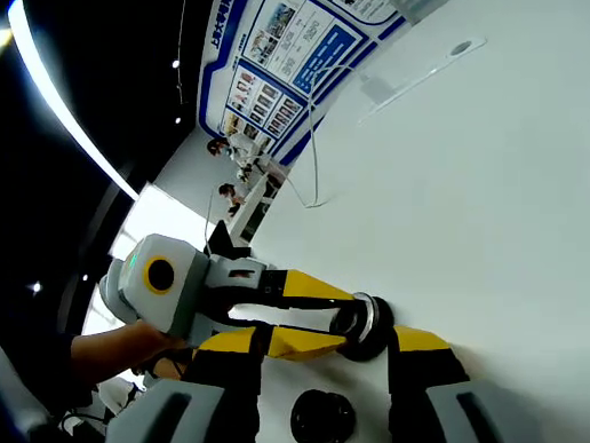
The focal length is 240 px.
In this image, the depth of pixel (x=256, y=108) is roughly 300 centimeters.
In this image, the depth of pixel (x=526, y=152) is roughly 9 centimeters.
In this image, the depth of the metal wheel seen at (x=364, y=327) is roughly 12 centimeters.
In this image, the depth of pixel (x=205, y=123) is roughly 387 centimeters.
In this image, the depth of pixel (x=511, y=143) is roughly 10 centimeters.
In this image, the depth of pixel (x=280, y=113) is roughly 293 centimeters.
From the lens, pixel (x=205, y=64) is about 259 centimeters away.
